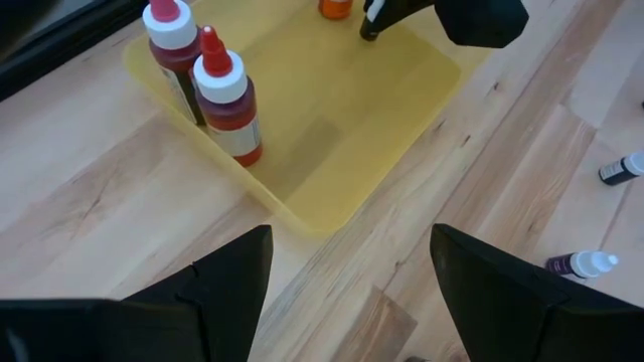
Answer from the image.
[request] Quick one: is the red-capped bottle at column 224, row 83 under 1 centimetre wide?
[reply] No
